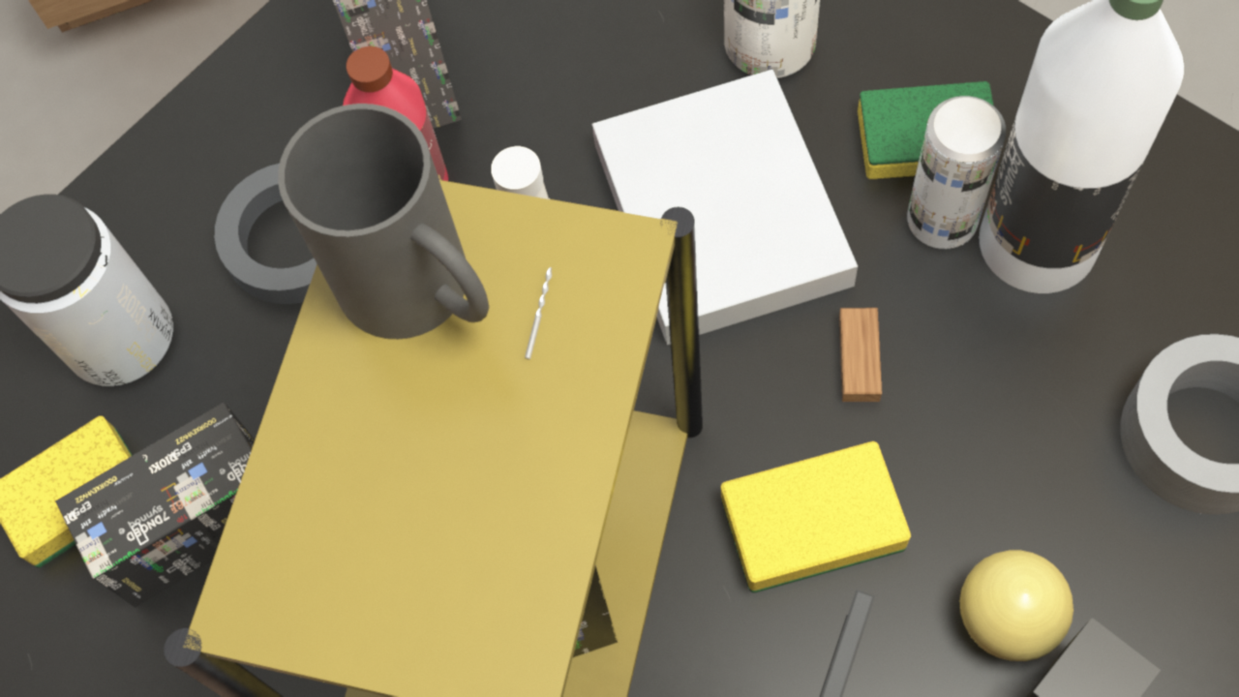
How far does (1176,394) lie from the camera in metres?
1.080

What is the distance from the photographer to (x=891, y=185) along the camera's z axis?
3.822 ft

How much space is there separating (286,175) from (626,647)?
0.452 m

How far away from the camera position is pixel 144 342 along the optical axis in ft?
3.631

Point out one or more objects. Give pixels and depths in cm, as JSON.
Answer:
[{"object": "box", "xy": [732, 196], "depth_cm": 113.1}]

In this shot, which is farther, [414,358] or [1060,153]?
[1060,153]

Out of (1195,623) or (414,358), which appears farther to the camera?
(1195,623)

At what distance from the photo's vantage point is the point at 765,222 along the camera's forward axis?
1.120m

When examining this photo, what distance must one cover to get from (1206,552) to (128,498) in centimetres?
73.5

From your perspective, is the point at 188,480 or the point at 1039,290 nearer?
the point at 188,480

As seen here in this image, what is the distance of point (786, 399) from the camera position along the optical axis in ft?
3.602

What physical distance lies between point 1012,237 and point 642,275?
0.381 m

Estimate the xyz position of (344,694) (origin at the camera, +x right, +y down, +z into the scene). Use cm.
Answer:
(-18.9, 23.7, 103.0)

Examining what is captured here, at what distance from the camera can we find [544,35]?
4.080 feet

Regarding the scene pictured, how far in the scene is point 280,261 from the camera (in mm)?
1172

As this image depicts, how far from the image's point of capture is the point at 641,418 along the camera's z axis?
1090 millimetres

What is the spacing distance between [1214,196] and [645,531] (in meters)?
0.505

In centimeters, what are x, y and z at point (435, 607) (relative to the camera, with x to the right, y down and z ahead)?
(-9.0, 12.7, 73.6)
